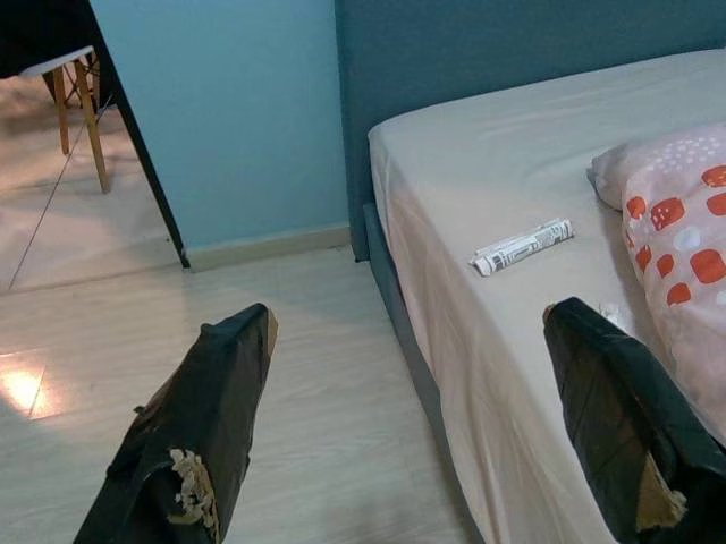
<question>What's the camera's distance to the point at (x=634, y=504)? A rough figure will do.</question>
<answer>70mm</answer>
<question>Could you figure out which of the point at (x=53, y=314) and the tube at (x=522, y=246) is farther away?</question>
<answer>the point at (x=53, y=314)</answer>
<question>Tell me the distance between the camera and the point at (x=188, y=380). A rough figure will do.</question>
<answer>74mm</answer>
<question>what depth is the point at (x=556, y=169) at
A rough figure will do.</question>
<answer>719mm</answer>
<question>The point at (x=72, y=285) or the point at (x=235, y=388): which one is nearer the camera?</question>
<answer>the point at (x=235, y=388)</answer>
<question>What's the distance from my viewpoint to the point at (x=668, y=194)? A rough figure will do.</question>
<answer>488mm</answer>
